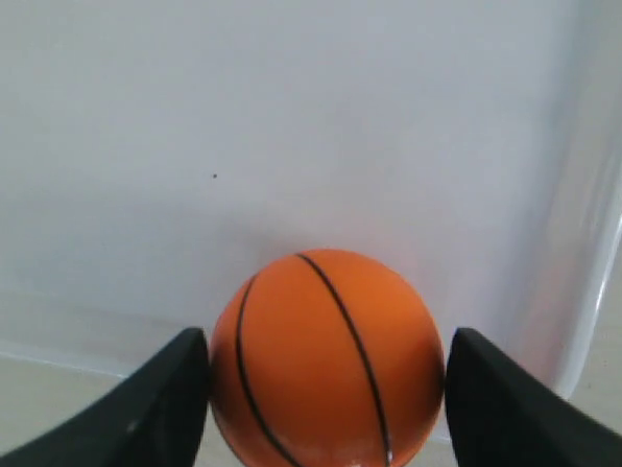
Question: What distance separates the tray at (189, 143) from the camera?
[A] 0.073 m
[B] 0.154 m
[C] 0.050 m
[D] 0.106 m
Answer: B

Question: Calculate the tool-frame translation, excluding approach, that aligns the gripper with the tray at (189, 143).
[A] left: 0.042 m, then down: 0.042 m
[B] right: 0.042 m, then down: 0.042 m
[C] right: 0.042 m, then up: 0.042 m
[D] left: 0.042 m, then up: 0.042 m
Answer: D

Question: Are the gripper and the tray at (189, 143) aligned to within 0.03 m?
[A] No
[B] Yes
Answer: A

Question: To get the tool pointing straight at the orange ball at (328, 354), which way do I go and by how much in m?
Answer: Left: 0.000 m, then up: 0.012 m.

